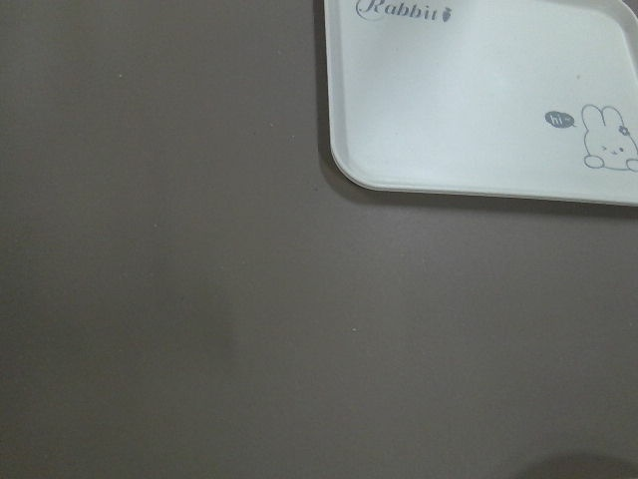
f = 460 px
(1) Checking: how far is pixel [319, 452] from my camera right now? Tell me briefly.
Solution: 27.1 centimetres, roughly.
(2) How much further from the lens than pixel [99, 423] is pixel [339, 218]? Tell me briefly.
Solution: Around 6.9 centimetres deeper.
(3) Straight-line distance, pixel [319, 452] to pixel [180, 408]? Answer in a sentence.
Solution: They're about 8.4 centimetres apart.
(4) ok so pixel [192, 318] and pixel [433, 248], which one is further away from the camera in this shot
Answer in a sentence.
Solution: It's pixel [433, 248].
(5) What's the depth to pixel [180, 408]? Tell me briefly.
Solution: About 26.5 centimetres from the camera.
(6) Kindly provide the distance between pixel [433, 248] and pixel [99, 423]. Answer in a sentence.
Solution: I get 23.6 centimetres.
